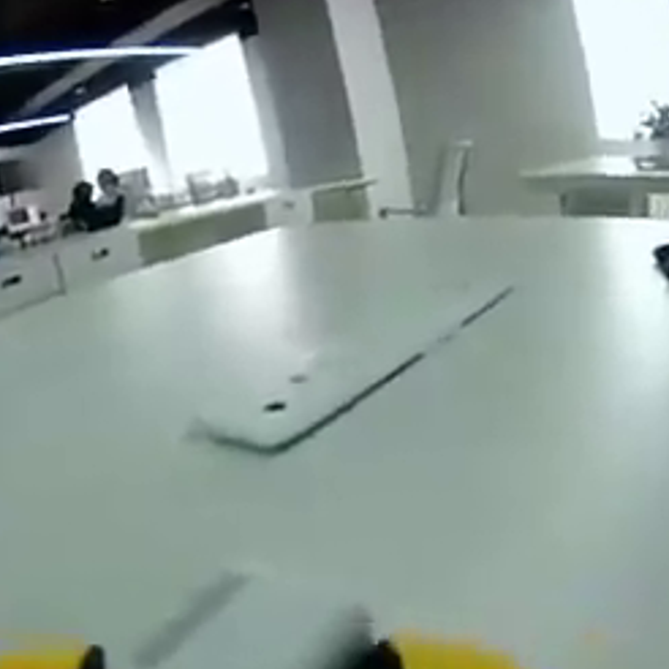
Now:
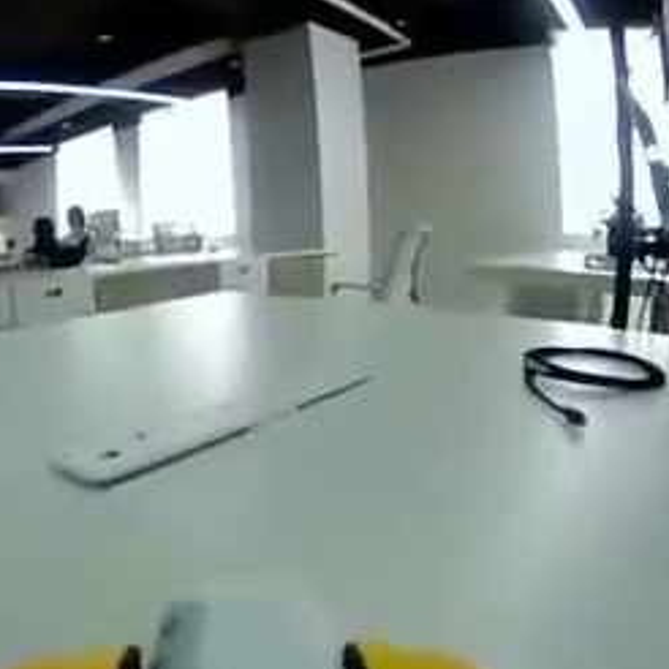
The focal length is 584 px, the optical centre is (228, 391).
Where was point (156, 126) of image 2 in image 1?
[171, 79]
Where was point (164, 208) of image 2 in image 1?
[192, 158]
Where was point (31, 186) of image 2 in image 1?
[53, 156]
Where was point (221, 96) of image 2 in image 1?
[234, 39]
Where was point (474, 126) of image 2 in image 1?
[495, 39]
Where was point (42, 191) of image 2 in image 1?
[65, 160]
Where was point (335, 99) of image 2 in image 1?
[352, 27]
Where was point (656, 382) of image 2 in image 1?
out of view
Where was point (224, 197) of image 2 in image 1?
[252, 139]
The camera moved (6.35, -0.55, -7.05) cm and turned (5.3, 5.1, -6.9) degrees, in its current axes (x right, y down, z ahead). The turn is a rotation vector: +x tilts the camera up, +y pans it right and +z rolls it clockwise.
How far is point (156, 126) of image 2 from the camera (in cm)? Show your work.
In image 1: (171, 79)
Lens distortion: too large to triangulate
Depth ~ 671.4 cm
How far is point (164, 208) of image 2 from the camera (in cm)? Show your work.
In image 1: (192, 158)
Lens distortion: too large to triangulate
Depth ~ 688.3 cm
